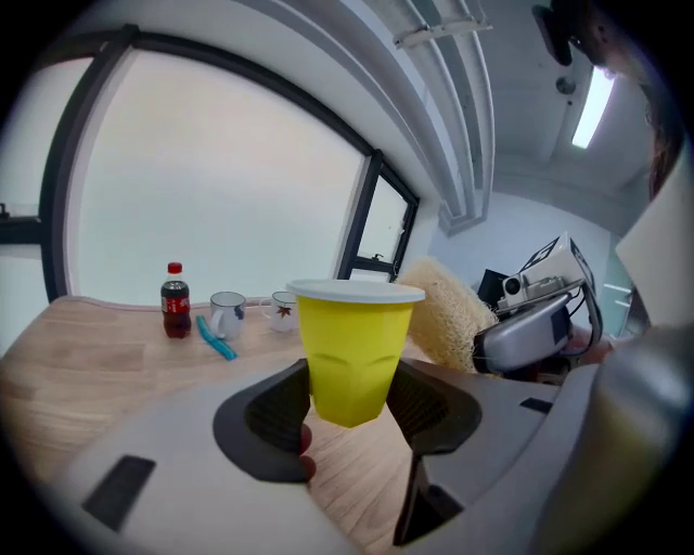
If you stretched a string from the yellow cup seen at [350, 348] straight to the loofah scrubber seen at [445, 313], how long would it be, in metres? 0.056 m.
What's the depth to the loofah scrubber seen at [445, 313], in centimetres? 8.1 cm.
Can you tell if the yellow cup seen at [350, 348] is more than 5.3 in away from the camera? No.
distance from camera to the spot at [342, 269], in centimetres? 124.5 cm.
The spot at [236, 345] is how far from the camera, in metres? 0.314 m.
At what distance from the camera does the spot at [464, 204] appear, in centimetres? 184.4 cm.
